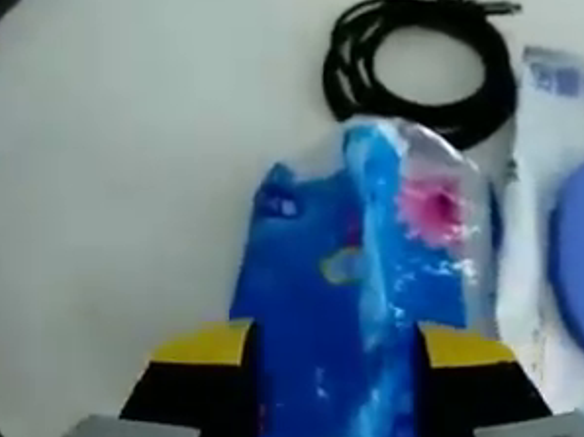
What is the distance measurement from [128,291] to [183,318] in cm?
3.3

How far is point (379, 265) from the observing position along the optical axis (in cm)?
12.6

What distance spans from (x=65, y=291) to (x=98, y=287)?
0.89 inches

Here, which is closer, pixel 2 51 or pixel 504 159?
pixel 504 159

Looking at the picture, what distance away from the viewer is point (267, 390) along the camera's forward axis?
5.38 inches

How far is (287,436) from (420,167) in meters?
0.117

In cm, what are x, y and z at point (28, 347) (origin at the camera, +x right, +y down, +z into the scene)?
(-13.8, 7.4, 18.0)

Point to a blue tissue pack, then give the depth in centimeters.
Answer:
[363, 271], 12.9 centimeters

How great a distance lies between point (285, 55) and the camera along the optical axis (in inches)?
9.18

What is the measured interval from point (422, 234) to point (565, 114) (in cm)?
9.7

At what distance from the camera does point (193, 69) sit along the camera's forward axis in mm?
245

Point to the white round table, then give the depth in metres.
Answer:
[108, 173], 0.220 metres

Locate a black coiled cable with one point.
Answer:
[412,65]

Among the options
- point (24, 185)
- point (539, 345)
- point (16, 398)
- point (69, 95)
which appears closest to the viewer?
point (539, 345)

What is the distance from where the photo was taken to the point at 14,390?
0.170 meters

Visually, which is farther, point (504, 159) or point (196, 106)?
point (196, 106)

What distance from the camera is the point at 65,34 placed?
30.9 cm

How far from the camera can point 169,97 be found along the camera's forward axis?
23.7 cm

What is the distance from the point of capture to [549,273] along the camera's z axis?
13.7 cm

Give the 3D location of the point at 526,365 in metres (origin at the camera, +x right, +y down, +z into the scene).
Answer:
(0.077, 0.053, 0.119)
